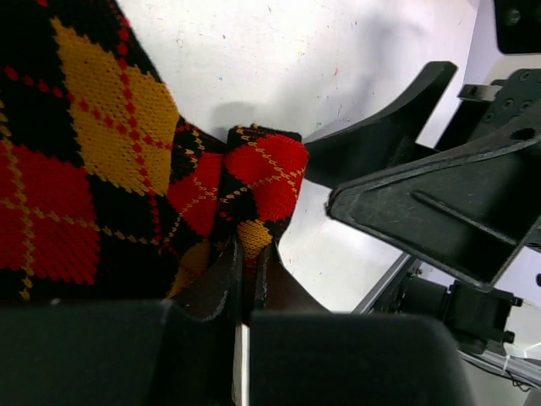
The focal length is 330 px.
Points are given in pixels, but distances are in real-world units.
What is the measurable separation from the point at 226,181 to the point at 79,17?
0.071 m

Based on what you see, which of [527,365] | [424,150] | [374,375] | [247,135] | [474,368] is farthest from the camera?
[474,368]

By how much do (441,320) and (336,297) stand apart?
0.732 ft

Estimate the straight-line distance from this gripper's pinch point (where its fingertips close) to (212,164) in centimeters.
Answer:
4.1

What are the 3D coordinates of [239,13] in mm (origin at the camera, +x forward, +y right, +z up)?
(146, -13, 86)

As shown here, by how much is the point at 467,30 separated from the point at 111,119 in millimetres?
613

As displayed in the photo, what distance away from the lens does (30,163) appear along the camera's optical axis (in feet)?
0.318

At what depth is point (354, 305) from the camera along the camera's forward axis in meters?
0.378

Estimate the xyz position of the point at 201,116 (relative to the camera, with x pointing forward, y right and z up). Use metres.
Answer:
(0.143, -0.029, 0.038)

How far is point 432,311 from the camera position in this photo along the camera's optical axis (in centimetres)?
46.3

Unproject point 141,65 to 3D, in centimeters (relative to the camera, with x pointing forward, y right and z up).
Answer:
(11.0, -4.3, 4.7)

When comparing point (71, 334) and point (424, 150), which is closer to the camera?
point (71, 334)

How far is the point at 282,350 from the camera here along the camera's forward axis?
0.030m

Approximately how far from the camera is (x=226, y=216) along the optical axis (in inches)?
5.43

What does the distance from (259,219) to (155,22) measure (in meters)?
0.081

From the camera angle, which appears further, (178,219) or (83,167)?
(178,219)

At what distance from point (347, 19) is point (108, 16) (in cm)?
17.3

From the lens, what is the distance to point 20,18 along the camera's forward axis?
86 millimetres

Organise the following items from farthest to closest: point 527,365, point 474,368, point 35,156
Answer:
point 474,368, point 527,365, point 35,156

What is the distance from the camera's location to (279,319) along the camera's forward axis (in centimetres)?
3.2

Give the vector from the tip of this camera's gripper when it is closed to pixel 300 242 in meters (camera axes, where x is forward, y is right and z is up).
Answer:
(0.090, 0.028, -0.009)

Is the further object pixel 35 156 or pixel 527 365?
pixel 527 365

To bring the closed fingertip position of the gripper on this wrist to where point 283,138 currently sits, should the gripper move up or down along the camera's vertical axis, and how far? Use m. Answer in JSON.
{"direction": "up", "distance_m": 0.045}

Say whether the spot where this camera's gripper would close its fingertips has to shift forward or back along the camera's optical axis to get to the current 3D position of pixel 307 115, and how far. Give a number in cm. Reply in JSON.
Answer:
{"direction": "forward", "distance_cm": 6.0}

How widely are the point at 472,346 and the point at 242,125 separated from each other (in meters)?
0.431

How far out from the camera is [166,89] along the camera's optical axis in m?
0.118

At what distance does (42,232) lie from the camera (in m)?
0.103
